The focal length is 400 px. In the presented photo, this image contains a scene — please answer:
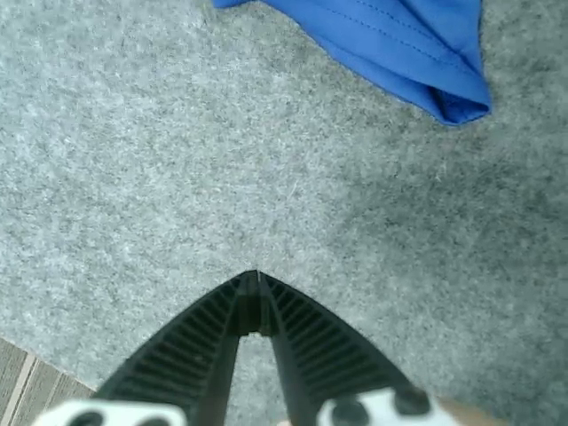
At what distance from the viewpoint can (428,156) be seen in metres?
0.181

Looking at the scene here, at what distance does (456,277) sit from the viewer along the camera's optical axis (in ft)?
0.609

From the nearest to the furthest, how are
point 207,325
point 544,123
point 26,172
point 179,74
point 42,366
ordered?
point 207,325 → point 544,123 → point 179,74 → point 26,172 → point 42,366

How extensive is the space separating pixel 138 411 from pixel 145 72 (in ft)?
0.549

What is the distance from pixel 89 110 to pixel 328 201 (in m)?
0.130

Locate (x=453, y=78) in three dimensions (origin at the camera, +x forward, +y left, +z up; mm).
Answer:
(157, -67, 53)

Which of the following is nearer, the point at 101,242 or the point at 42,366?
the point at 101,242

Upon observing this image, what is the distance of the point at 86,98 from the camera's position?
0.671ft

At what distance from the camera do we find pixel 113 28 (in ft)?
0.648

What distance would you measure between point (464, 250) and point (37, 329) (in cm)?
23.2

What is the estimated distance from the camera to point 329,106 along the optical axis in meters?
0.185

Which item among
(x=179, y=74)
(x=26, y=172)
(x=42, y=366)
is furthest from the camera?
(x=42, y=366)

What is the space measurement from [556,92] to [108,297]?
0.236 metres

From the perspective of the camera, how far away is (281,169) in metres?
0.193

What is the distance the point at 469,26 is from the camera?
0.536ft

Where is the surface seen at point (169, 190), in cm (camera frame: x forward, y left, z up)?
(20.4, 5.7, 1.2)

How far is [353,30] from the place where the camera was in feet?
0.511

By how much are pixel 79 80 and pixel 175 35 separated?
55 millimetres

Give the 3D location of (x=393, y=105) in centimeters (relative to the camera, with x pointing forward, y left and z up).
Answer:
(18.1, -5.0, 4.9)

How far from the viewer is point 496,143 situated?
176mm

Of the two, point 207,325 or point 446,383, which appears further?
point 446,383

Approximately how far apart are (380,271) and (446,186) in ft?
0.161

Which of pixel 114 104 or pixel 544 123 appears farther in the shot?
pixel 114 104
